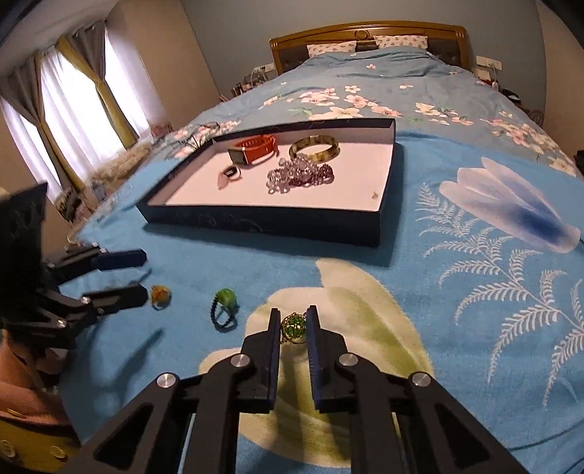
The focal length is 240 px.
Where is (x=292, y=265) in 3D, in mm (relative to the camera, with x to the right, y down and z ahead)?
(1, 20, 168)

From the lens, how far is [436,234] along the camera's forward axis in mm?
153

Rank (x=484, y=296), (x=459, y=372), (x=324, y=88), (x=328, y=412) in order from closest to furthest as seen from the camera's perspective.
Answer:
(x=328, y=412)
(x=459, y=372)
(x=484, y=296)
(x=324, y=88)

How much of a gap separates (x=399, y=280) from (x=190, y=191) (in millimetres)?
284

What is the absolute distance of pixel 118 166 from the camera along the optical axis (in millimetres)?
1733

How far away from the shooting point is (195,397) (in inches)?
2.37

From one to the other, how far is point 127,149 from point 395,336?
9.062 feet

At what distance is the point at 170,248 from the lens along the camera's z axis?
0.749ft

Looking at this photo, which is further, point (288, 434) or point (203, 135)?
point (203, 135)

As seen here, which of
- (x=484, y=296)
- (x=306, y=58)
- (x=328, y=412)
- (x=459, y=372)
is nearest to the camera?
(x=328, y=412)

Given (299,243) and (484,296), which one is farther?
(299,243)

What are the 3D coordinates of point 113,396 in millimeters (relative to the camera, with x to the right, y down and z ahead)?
(-145, 124, 117)

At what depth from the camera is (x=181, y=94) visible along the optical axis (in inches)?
83.10

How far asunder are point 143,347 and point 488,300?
0.247m

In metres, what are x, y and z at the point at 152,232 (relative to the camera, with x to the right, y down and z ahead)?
(-0.175, -0.009, 0.265)

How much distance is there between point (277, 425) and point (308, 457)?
0.024 m

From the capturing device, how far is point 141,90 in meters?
1.841

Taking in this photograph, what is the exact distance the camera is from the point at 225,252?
0.651 ft

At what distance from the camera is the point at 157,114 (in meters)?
2.065

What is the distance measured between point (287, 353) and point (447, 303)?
0.098m

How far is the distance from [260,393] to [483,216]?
7.92 inches

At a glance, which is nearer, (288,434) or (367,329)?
(288,434)

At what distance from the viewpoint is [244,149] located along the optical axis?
0.293 m
